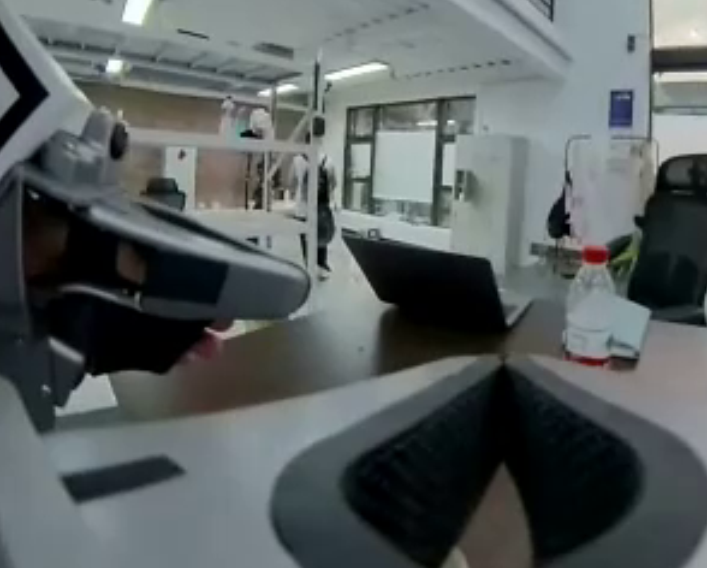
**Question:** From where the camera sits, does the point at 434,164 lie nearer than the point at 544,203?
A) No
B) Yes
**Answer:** A

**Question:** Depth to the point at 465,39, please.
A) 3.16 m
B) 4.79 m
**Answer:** A

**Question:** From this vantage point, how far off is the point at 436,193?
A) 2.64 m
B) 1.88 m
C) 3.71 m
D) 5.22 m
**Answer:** D

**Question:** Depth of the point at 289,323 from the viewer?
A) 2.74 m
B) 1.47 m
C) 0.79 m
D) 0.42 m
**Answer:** C

